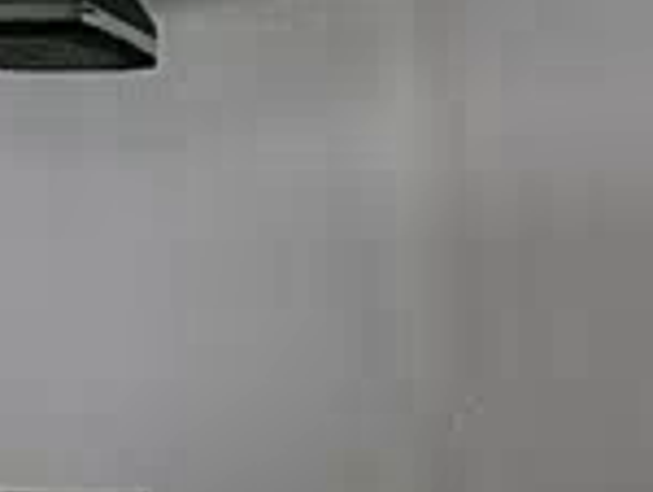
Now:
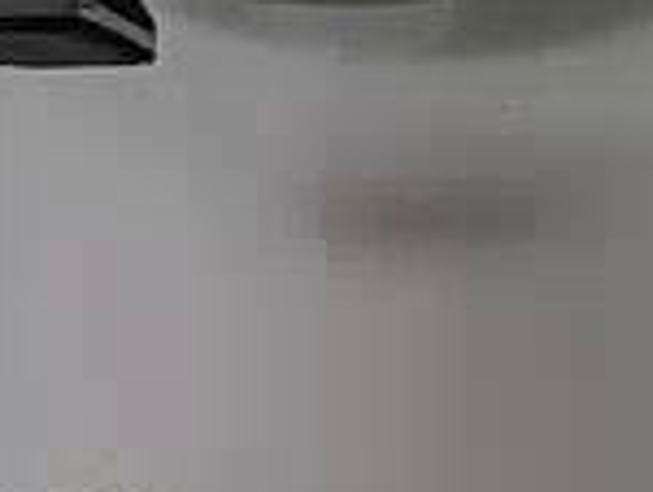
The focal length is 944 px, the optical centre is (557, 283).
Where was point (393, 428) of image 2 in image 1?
[114, 312]
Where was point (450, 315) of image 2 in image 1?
[150, 219]
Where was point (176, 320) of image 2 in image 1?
out of view
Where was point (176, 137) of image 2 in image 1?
out of view
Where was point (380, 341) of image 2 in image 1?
[94, 245]
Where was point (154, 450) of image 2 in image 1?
out of view
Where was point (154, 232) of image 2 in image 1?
out of view
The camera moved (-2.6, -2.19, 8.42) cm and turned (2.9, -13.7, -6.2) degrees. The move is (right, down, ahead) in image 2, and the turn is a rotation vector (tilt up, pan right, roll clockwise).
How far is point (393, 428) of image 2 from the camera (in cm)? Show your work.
Match in image 1: (114, 312)
Lens distortion: small
Corrected for the turn = (114, 312) rotated by (-2.9, 13.7, 6.2) degrees = (362, 323)
Disparity in y = 323 - 428 = -105 px
Pixels from centre = 323 - 283 = 40 px
Depth = (focal length * move down - pixels from centre * move ahead) / disparity = (944 * (-2.19) - 40 * 8.42) / (-105) = (-2067.36 - 336.8) / (-105) = -2404.16 / (-105) = 22.9 cm
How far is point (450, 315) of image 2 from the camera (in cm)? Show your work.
Match in image 1: (150, 219)
Lens distortion: small
Corrected for the turn = (150, 219) rotated by (-2.9, 13.7, 6.2) degrees = (403, 241)
Disparity in y = 241 - 315 = -74 px
Pixels from centre = 241 - 283 = -42 px
Depth = (focal length * move down - pixels from centre * move ahead) / disparity = (944 * (-2.19) - (-42) * 8.42) / (-74) = (-2067.36 - (-353.64)) / (-74) = -1713.72 / (-74) = 23.2 cm
